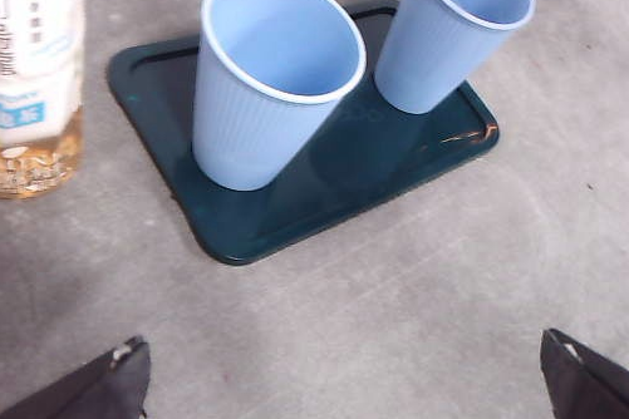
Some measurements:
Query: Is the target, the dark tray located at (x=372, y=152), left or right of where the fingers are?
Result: right
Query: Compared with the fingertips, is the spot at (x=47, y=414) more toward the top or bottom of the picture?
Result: bottom
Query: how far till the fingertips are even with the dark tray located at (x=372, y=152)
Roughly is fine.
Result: 30 centimeters
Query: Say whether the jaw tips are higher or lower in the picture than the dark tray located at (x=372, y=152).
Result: lower
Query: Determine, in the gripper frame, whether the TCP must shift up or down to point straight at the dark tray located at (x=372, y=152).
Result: down
